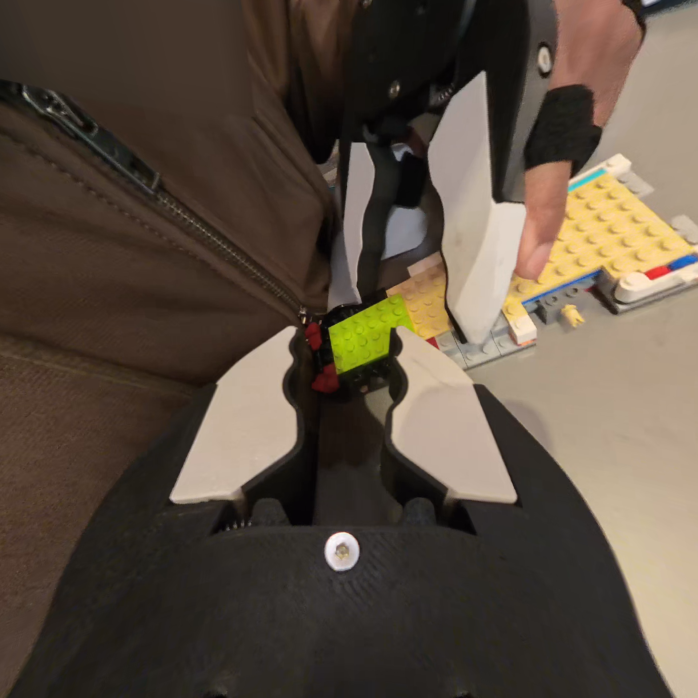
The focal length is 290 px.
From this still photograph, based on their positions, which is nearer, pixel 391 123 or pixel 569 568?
pixel 569 568

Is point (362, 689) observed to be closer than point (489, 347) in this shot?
Yes

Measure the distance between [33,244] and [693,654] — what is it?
8.93 inches

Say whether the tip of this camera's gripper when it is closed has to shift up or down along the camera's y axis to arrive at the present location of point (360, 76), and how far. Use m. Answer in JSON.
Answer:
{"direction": "up", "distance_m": 0.117}

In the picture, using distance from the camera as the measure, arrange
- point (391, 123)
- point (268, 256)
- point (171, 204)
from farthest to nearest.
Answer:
point (268, 256)
point (391, 123)
point (171, 204)

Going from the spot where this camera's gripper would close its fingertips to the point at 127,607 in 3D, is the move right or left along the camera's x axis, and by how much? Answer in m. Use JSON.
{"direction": "left", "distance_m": 0.032}

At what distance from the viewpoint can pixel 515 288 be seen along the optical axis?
0.443 feet

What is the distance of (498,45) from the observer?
0.087 meters

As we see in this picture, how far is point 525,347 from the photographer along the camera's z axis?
0.140 metres

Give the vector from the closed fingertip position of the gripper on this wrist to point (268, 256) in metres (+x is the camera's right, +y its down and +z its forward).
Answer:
(-0.046, -0.045, 0.025)

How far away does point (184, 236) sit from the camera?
122 millimetres

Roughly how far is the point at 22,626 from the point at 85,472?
0.130 ft

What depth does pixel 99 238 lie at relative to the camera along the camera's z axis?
0.097 metres

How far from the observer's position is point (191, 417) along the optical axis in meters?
0.081

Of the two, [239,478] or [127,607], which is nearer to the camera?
[127,607]

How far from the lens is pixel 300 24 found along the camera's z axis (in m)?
0.206

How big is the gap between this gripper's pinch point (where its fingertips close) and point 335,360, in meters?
0.027

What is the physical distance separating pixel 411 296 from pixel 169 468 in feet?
0.432

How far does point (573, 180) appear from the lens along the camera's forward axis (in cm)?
13.8

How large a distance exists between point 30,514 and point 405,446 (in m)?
0.108

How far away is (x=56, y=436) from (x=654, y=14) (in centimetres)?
37.3

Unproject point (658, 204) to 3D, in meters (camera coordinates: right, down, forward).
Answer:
(0.146, -0.068, 0.138)

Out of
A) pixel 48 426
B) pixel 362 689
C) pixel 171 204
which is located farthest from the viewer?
pixel 171 204

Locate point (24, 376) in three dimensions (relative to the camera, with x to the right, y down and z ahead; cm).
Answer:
(-9.4, 0.8, 8.5)

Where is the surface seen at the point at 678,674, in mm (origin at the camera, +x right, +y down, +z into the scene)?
(97, 96, 86)

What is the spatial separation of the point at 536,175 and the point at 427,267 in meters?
0.066

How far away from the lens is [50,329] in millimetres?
91
